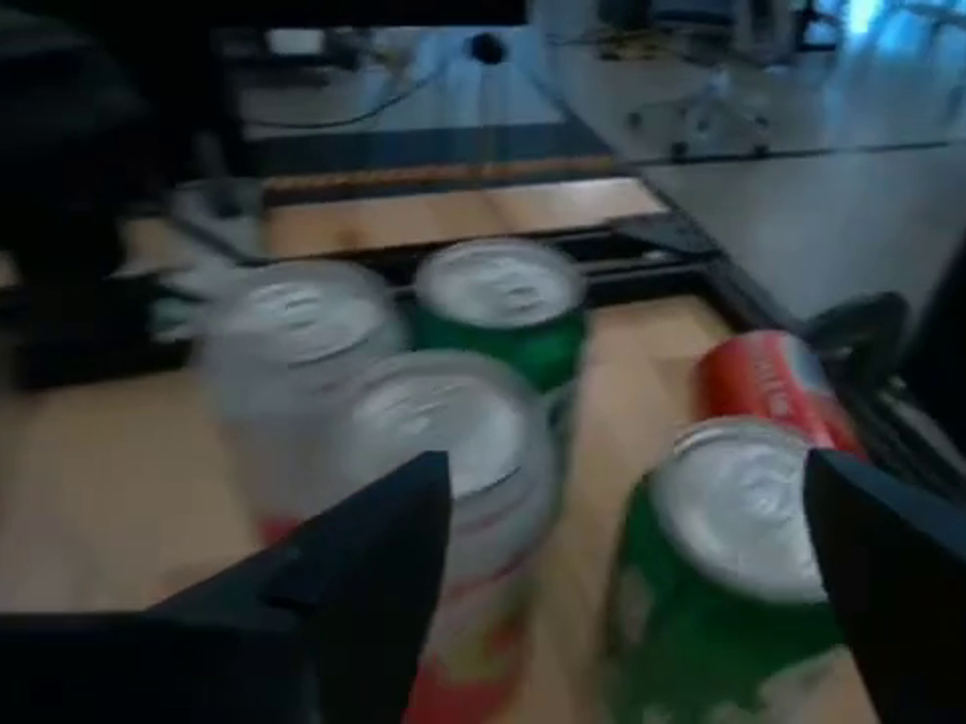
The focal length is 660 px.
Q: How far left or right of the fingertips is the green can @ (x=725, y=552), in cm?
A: Right: 3.0 cm.
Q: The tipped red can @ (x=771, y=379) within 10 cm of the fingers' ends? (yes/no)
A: No.
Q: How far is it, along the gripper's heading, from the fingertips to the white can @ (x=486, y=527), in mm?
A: 44 mm.
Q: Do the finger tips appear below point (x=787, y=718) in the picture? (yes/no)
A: No.
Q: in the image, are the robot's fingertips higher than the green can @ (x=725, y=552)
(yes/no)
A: Yes.
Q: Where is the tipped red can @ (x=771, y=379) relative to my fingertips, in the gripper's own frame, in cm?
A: Right: 8.6 cm, then down: 5.1 cm, then forward: 17.3 cm.
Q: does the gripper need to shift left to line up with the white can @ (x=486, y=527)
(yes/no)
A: Yes.
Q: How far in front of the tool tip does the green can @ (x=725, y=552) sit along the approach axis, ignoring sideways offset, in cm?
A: 3.1 cm.
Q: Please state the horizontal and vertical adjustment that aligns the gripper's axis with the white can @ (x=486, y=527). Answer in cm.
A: Left: 2.7 cm, then down: 4.0 cm.
